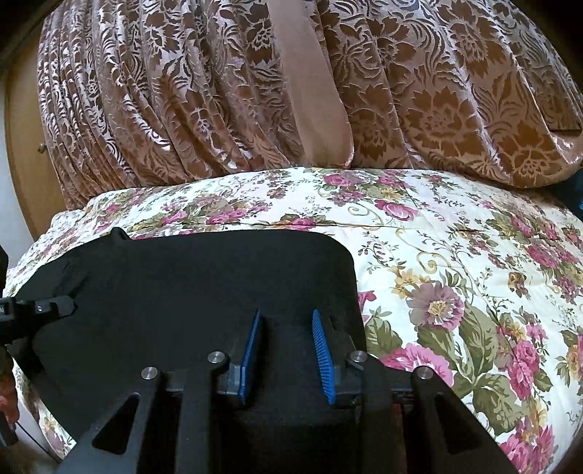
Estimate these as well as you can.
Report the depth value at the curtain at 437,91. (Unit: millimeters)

298 mm.

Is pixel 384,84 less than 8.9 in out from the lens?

No.

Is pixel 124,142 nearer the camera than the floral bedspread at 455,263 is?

No.

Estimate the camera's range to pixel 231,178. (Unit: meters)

0.465 m.

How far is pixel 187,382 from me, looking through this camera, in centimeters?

6.1 cm.

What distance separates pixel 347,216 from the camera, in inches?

11.2 in.

